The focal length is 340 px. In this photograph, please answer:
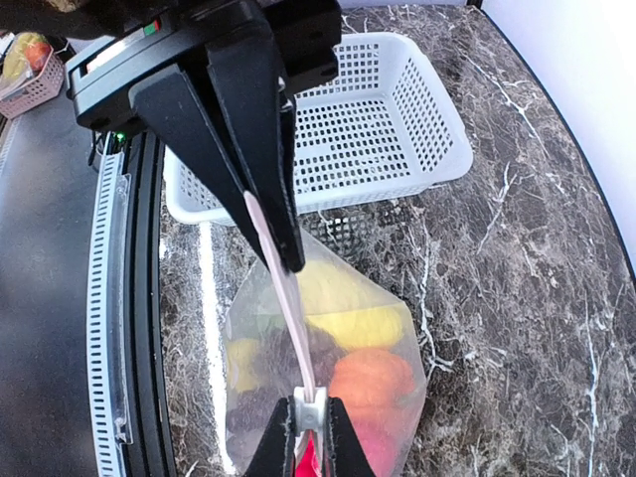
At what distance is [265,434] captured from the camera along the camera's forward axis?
0.235ft

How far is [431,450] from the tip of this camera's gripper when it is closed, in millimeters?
335

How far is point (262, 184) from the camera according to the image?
0.328 feet

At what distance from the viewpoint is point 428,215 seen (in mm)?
434

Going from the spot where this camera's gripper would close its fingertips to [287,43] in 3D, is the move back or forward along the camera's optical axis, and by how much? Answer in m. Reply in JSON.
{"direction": "forward", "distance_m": 0.023}

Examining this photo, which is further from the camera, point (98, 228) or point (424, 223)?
point (98, 228)

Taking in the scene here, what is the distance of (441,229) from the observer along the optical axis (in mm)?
425

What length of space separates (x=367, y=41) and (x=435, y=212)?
0.269m

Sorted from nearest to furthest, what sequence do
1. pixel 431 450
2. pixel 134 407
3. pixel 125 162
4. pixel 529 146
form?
pixel 431 450 → pixel 134 407 → pixel 529 146 → pixel 125 162

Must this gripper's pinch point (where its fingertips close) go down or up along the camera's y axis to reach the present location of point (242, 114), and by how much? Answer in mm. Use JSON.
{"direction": "up", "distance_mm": 87}

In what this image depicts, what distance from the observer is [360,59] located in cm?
46.3

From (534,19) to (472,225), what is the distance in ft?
1.620

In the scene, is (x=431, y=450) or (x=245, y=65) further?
(x=431, y=450)

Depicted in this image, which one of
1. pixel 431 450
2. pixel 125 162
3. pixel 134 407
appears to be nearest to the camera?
pixel 431 450

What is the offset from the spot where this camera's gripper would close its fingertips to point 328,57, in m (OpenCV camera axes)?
(0.008, -0.129, 0.036)

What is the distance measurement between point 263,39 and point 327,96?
1.501 ft

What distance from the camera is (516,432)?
0.319 m

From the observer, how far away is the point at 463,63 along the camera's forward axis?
0.540 meters

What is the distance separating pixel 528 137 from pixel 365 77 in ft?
0.953

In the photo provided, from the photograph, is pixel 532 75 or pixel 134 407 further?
pixel 532 75

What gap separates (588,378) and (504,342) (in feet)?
0.509

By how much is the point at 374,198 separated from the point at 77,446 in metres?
0.541

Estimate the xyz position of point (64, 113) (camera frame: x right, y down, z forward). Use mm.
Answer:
(-544, -279, 587)

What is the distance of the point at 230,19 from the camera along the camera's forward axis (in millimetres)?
83

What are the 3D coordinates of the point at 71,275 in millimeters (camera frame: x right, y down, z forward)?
(-370, 57, 440)

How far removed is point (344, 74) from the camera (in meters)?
0.484

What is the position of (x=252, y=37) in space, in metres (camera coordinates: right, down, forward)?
(-0.016, -0.057, 0.083)
